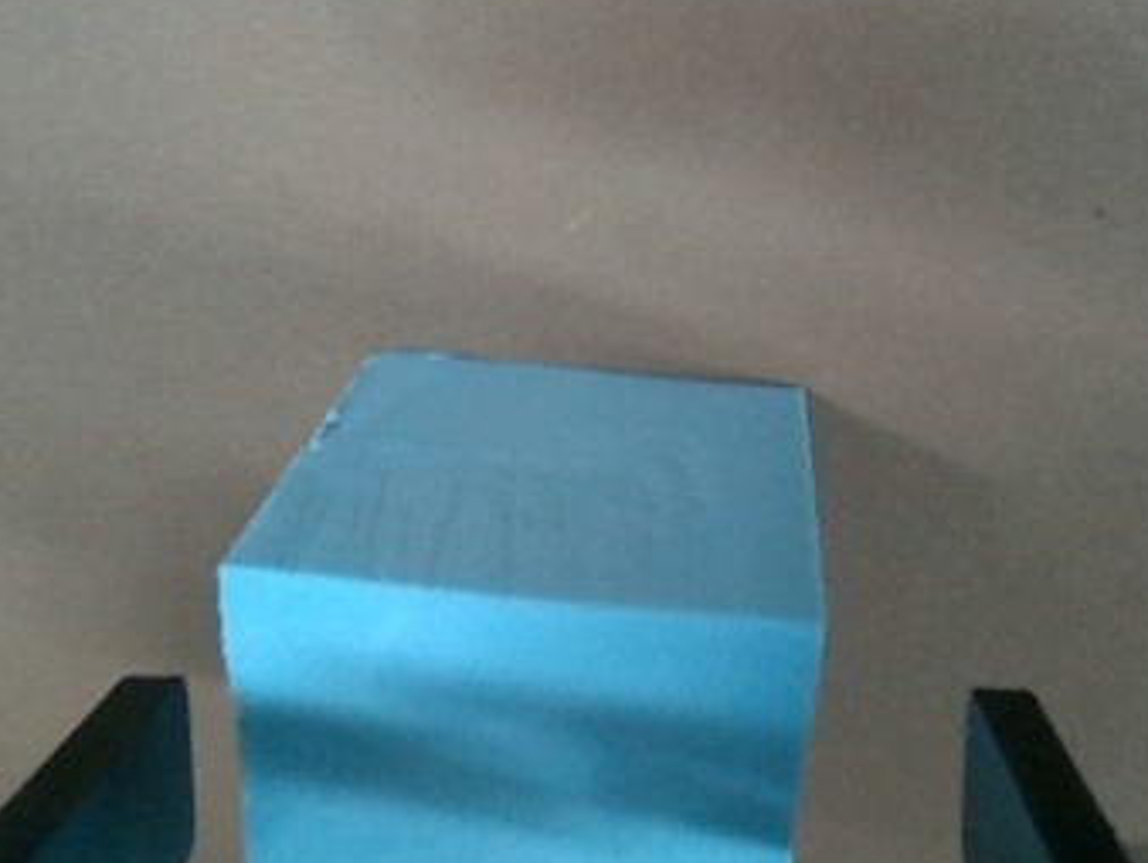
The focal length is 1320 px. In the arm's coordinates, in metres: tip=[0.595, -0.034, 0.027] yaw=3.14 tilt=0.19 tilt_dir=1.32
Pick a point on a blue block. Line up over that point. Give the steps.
Blue block: pixel (534, 766)
Where the gripper would land: (580, 763)
Offset right in the picture: about 0.000 m
Offset up in the picture: about 0.022 m
Picture right, in the arm's axes = (cos(yaw), sin(yaw)) = (cos(3.14), sin(3.14)) = (-1.000, 0.002)
Picture up, in the arm's axes = (-sin(yaw), cos(yaw)) = (-0.002, -1.000)
Move = offset right * picture right + offset up * picture up = 0.000 * (-1.000, 0.002) + 0.022 * (-0.002, -1.000) = (0.000, -0.022) m
Goal = tip + move = (0.595, -0.034) + (0.000, -0.022) = (0.595, -0.056) m
Distance to move = sqrt(0.000^2 + (-0.022)^2) = 0.022 m
Lined up before the move (within 0.02 m)? 0.022 >= 0.02, so no
